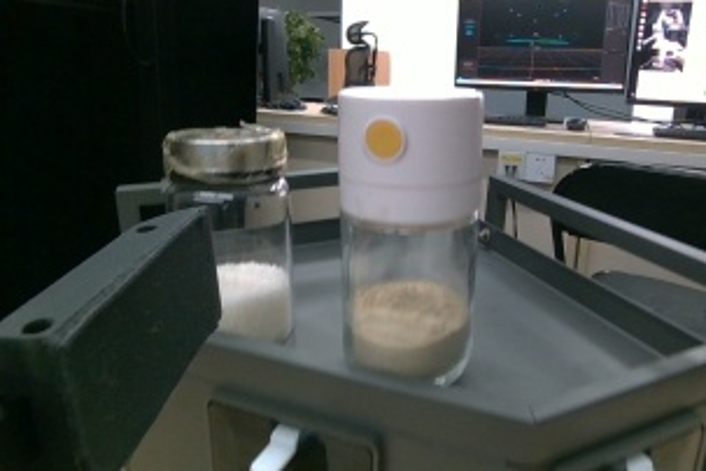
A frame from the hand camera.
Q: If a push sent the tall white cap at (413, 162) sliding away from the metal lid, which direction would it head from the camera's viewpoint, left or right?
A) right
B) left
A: A
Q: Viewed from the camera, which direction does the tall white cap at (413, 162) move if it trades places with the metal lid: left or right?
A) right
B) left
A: B
